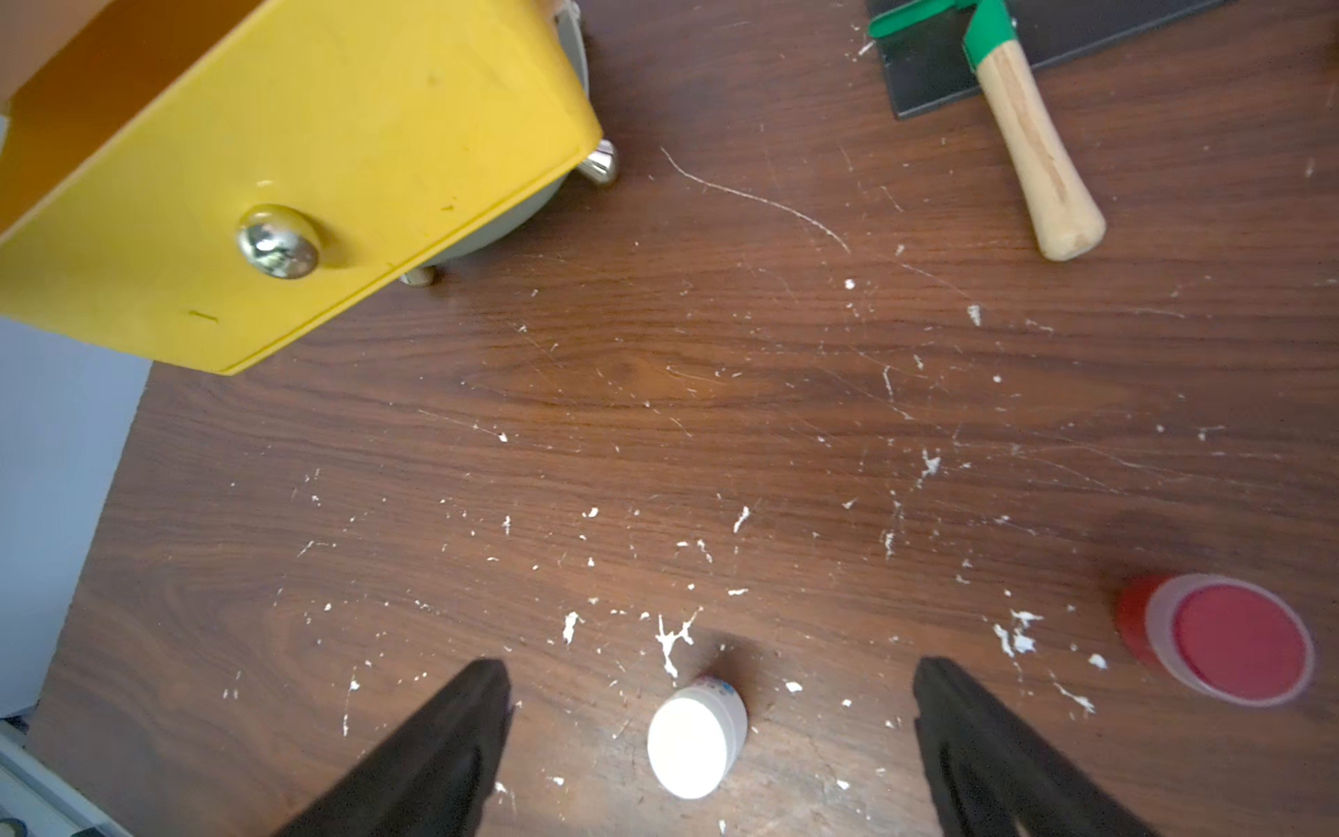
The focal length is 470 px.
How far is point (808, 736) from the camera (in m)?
0.201
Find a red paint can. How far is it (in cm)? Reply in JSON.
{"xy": [1206, 629], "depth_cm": 14.1}
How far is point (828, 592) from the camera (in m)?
0.211
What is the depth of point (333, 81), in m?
0.134
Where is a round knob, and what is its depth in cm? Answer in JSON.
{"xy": [276, 236], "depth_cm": 15.8}
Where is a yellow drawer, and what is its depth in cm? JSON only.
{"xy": [392, 117], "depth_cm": 14.6}
